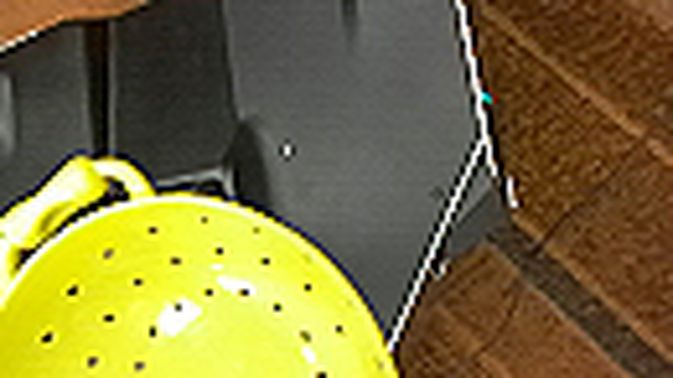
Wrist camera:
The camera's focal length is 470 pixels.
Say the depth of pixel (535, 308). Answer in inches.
Roughly 26.1 inches from the viewpoint.
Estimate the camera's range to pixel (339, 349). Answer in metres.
It's roughly 0.156 metres from the lens.
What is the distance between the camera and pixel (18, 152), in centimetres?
I'd estimate 57.1 centimetres.
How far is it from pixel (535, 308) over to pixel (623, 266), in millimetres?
It comes to 124 millimetres.
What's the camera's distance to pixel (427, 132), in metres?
Its depth is about 0.409 metres.
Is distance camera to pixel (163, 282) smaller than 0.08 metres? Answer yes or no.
no
